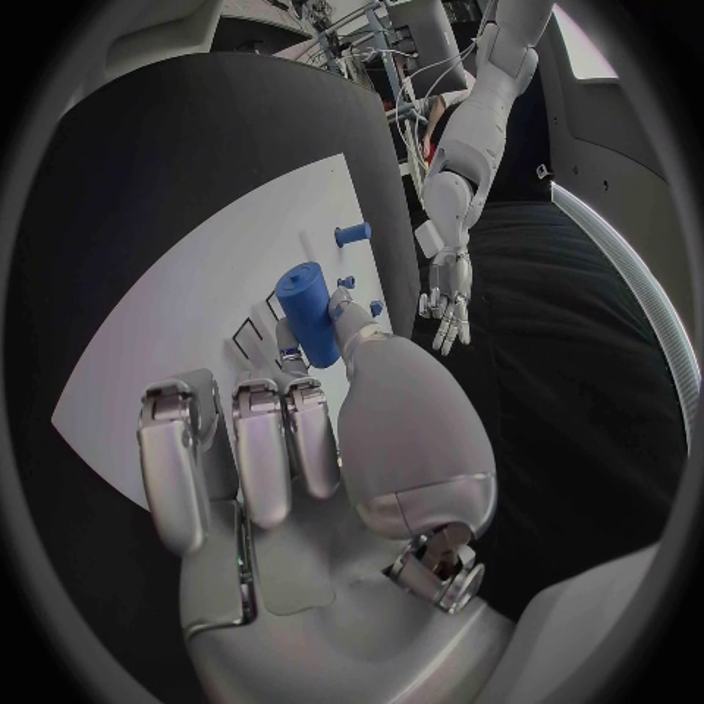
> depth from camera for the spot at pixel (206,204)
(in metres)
0.114 m from the camera.
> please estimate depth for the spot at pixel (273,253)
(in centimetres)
Maybe 17.0 cm.
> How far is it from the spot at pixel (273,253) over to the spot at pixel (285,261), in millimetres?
Just about 15 mm.
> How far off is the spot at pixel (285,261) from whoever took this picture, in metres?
Looks like 0.183 m.
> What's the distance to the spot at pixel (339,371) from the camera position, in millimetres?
269 mm.
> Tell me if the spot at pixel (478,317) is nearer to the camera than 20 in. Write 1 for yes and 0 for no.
0
